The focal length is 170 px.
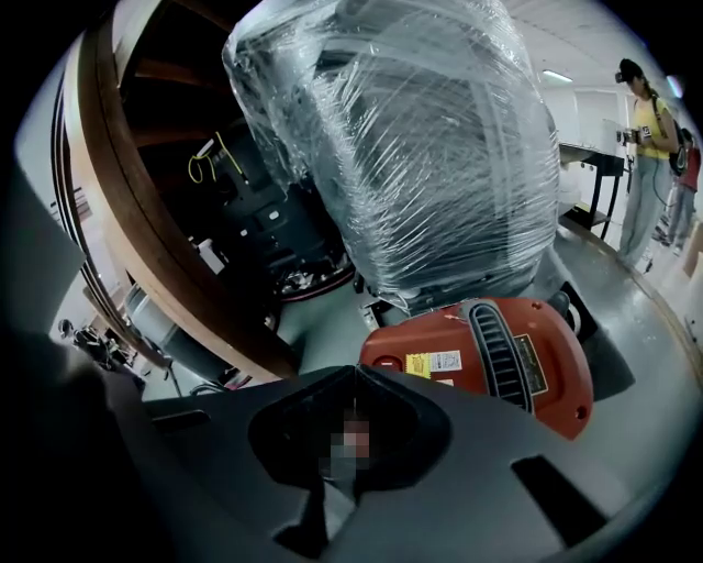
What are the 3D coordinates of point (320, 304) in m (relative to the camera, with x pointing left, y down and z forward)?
(0.212, 0.130, 1.019)

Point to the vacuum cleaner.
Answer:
[549, 386]

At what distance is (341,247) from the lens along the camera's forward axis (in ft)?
3.606

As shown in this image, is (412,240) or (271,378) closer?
(412,240)

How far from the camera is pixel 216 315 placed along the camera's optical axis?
0.423m

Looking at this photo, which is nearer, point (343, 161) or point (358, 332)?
point (343, 161)

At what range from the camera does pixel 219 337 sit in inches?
16.11

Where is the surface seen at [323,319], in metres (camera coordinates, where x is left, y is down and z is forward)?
(0.172, 0.203, 0.911)

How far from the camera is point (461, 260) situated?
1.143ft

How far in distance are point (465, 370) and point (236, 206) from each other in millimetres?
1091

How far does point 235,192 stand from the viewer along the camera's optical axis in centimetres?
70.1

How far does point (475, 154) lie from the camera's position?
0.212 metres

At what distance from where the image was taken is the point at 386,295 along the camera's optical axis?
1.560ft

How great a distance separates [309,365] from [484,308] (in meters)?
0.773

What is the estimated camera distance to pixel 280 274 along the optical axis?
1052 mm

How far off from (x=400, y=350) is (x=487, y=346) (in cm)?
9.9

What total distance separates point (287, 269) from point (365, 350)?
37.52 inches

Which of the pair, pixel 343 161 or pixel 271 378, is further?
pixel 271 378
